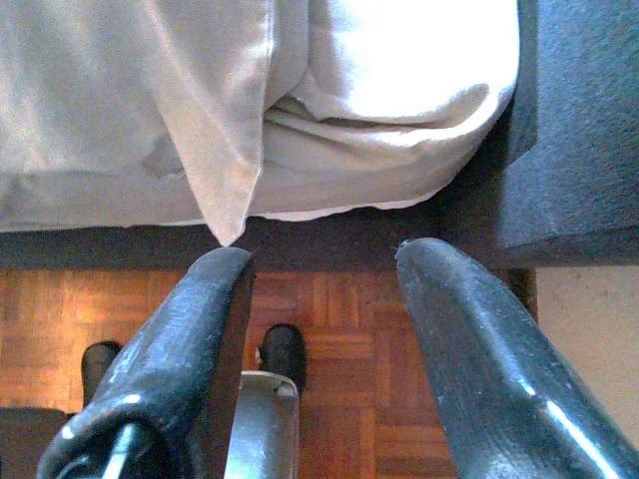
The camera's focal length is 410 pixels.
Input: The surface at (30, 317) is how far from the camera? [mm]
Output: 681 mm.
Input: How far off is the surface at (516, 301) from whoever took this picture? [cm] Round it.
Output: 7 cm.
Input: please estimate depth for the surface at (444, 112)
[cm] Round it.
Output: 24 cm.
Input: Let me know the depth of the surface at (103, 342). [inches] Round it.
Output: 26 in.
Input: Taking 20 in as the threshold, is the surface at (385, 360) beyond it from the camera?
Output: Yes.
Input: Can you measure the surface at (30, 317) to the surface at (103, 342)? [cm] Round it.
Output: 14 cm.
